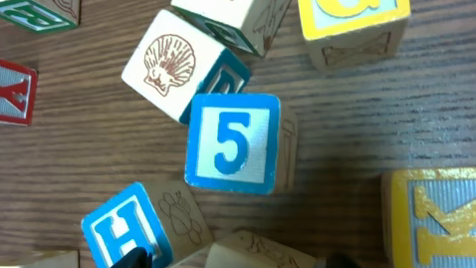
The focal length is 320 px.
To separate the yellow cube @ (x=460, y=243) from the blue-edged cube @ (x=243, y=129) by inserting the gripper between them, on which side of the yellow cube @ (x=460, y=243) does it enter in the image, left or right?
left

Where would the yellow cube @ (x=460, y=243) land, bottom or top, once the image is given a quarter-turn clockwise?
bottom

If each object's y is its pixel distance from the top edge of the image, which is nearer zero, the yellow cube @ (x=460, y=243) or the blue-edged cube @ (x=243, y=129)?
the blue-edged cube

